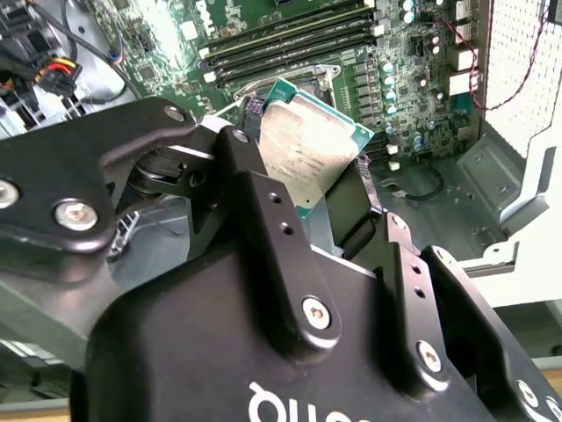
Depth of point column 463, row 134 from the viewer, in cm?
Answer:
approx. 32.3cm
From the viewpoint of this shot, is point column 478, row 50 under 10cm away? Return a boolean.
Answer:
false
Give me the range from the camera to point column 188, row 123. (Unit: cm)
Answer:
approx. 10.6cm
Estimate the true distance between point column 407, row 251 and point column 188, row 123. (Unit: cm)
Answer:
approx. 7.7cm
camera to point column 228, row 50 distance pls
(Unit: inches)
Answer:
approx. 11.9in
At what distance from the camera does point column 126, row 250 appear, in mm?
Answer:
approx. 403mm
